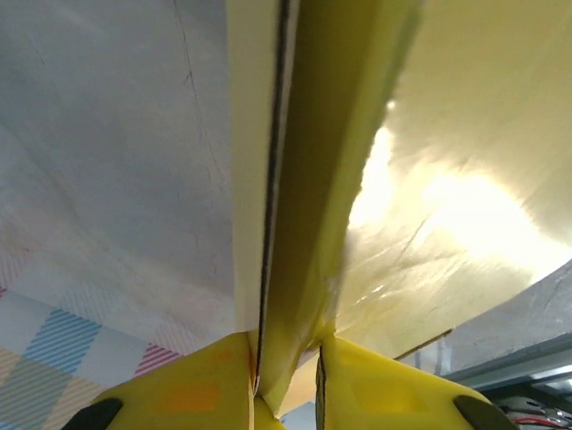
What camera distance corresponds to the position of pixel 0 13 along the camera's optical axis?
0.548 ft

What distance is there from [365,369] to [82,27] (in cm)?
17.4

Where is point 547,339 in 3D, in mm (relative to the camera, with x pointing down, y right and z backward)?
(82, 173, -255)

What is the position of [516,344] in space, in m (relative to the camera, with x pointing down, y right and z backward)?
(0.091, 0.163, -0.271)

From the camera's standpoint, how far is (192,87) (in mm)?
171

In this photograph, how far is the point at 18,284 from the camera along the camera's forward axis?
553 millimetres

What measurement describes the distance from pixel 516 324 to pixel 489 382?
119 mm

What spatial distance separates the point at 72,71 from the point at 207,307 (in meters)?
0.268

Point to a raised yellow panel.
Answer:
[309,152]

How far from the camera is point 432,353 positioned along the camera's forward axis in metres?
0.324

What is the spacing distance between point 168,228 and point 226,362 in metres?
0.219

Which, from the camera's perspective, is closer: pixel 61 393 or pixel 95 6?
pixel 95 6

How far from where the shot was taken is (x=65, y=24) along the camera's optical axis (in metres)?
0.163

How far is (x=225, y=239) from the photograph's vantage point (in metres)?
0.270

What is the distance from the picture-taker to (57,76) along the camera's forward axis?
18.9 centimetres

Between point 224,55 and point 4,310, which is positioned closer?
point 224,55

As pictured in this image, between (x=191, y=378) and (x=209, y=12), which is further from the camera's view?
(x=209, y=12)

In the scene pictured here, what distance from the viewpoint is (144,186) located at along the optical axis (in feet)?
0.807
